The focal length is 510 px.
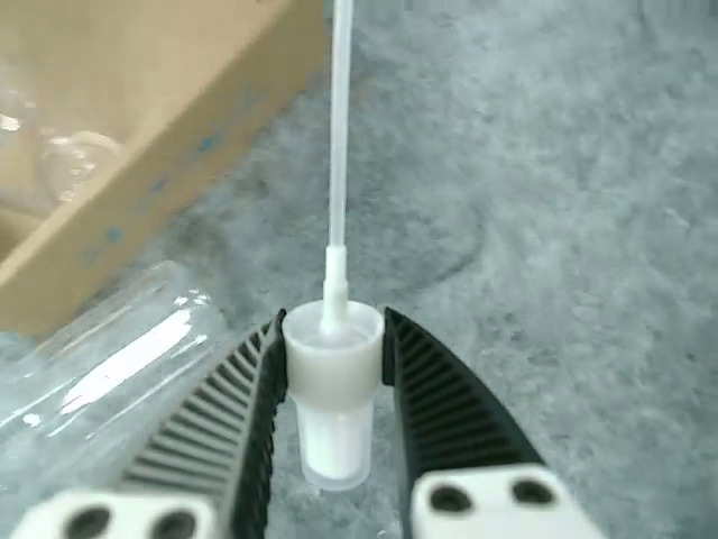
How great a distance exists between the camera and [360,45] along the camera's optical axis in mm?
191

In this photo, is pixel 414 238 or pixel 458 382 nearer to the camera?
pixel 458 382

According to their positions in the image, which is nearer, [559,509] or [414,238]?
[559,509]

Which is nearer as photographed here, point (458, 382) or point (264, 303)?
point (458, 382)

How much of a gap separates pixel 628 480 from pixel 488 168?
0.391ft

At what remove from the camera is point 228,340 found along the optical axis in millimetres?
195

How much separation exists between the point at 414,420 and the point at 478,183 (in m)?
0.118

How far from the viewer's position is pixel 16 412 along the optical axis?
0.662 feet

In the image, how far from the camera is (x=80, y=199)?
167 mm

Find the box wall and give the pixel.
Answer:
(169, 135)

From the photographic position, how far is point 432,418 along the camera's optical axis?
0.307 ft

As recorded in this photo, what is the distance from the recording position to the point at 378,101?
7.45 inches

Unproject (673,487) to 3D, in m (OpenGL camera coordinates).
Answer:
(0.109, -0.073, -0.174)

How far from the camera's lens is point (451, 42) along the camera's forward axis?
0.619 ft

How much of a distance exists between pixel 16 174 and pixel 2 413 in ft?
0.338

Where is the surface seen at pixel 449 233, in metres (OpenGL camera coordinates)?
(0.034, 0.016, -0.186)

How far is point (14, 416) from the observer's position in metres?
0.202

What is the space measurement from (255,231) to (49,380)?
0.101 m
